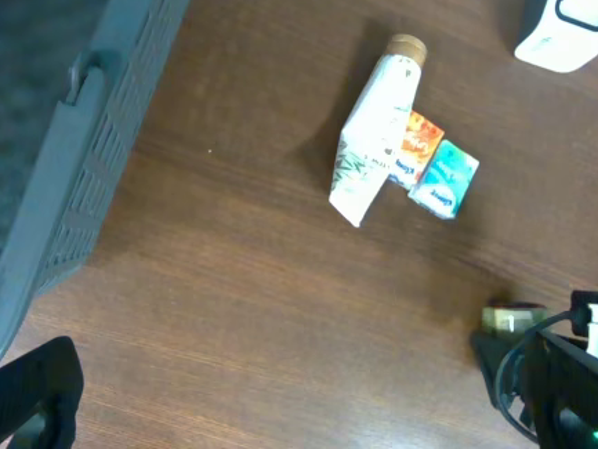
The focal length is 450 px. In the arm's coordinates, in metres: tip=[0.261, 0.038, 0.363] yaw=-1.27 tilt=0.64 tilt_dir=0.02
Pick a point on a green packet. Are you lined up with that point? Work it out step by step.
Green packet: pixel (439, 191)
Going straight down, the gripper lands at: (227, 288)
Offset right in the picture ≈ 0.221 m
Offset up in the picture ≈ 0.106 m
Picture right, in the arm's axes = (cos(yaw), sin(yaw)) = (cos(-1.27), sin(-1.27)) = (0.296, -0.955)
Picture up, in the arm's axes = (-sin(yaw), cos(yaw)) = (0.955, 0.296)
Move = offset right * picture right + offset up * picture up = 0.221 * (0.296, -0.955) + 0.106 * (0.955, 0.296) = (0.167, -0.180) m
Target = tip + move = (0.261, 0.038) + (0.167, -0.180) = (0.428, -0.142) m
Distance to move = sqrt(0.167^2 + (-0.180)^2) = 0.246 m
Lined up (within 0.02 m)? 0.246 >= 0.02, so no
